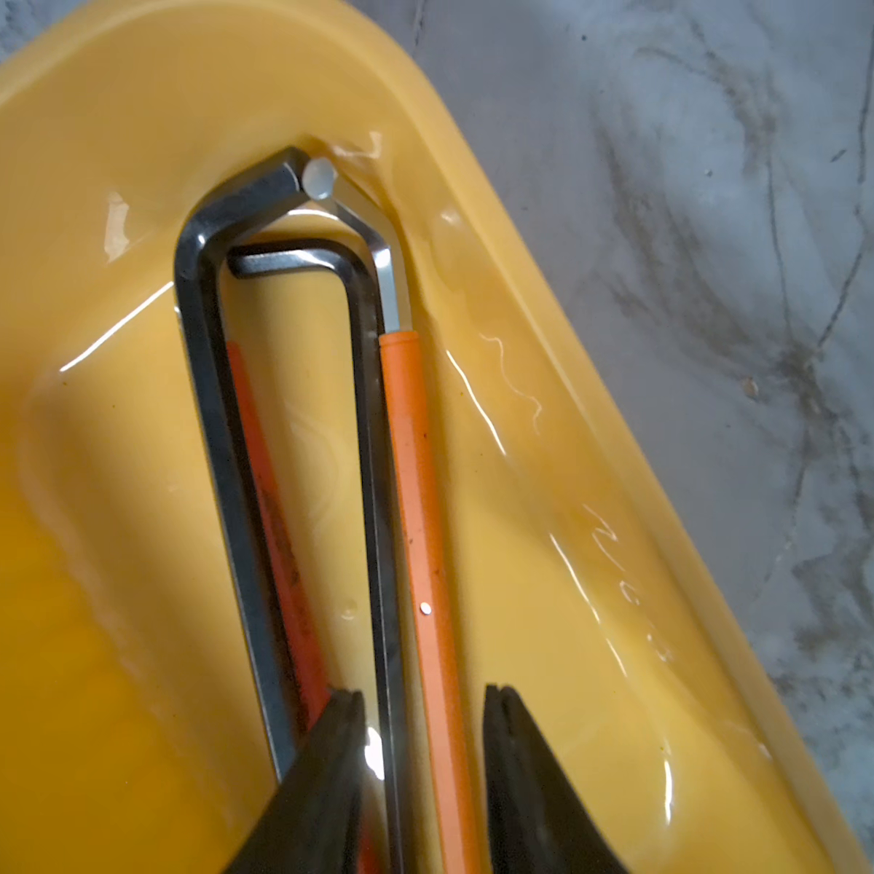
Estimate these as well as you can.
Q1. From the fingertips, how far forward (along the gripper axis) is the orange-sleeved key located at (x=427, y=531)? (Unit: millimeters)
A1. 48mm.

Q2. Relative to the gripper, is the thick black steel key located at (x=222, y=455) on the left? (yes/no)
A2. Yes.

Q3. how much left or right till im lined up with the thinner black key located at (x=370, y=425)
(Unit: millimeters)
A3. Left: 17mm.

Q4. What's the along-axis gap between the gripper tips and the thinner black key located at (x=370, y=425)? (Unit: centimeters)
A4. 6.0cm.

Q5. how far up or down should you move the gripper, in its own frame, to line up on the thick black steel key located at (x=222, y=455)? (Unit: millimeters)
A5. Up: 25mm.

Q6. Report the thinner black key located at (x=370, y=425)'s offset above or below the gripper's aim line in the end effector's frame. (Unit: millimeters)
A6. Up: 29mm.

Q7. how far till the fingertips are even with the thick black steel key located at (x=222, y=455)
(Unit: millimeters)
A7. 51mm.

